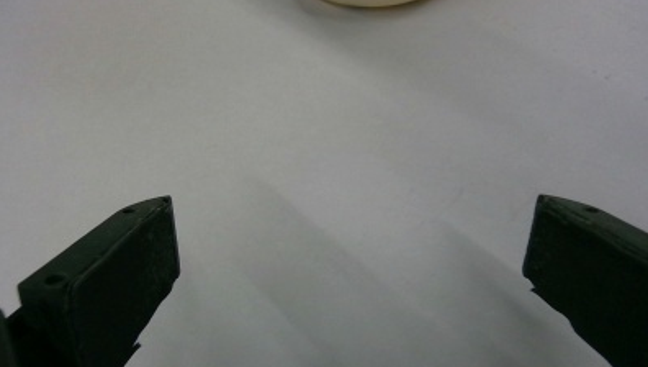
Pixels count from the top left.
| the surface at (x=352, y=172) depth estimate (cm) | 13 |
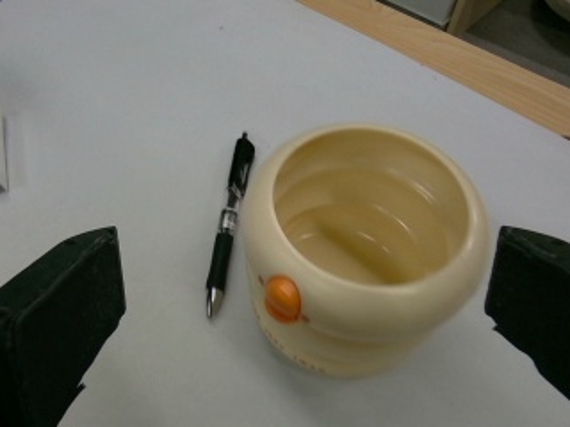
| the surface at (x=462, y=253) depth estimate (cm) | 14 |
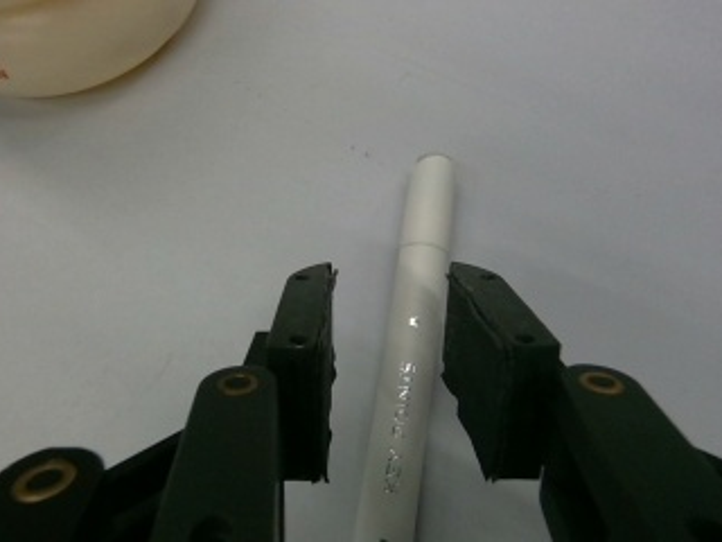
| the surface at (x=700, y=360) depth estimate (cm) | 12 |
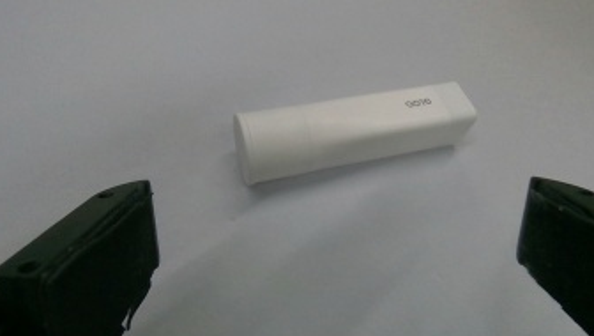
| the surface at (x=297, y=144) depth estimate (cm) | 13 |
